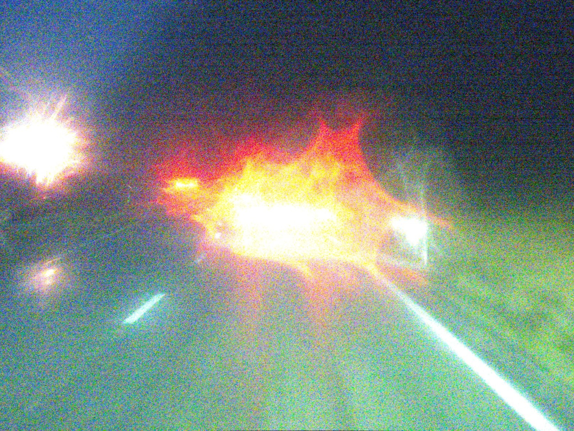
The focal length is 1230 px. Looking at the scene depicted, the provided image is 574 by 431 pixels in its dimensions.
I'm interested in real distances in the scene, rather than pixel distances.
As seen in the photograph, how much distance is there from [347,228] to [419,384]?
17298mm

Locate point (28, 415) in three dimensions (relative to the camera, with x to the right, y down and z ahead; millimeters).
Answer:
(-1771, 1361, 8445)

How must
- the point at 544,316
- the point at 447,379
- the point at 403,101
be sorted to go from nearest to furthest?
the point at 447,379 < the point at 544,316 < the point at 403,101

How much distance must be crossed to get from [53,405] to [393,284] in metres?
11.8

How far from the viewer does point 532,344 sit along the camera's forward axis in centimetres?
1127

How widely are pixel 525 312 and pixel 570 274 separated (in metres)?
2.61

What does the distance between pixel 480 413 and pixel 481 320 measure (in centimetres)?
516

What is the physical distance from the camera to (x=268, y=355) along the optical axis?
1151 cm

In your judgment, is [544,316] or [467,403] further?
[544,316]

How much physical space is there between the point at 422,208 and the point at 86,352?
14.4 meters

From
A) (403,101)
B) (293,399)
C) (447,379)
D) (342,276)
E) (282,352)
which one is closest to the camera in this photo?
(293,399)

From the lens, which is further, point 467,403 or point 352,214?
point 352,214

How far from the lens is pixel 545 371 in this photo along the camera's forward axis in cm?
988

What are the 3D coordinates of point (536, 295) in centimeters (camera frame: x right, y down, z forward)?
(333, 105, 1638)

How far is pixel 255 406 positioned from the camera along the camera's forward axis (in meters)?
8.78

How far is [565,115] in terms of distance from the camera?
3069 centimetres

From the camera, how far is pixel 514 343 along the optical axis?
11.6 metres

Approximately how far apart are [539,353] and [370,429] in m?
3.12

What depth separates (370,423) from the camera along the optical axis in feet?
26.3

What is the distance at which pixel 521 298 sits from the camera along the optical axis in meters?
15.2

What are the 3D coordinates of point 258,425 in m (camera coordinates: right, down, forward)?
(-0.19, 1.39, 8.20)

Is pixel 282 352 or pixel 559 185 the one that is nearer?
pixel 282 352

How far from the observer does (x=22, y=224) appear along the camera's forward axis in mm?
26372
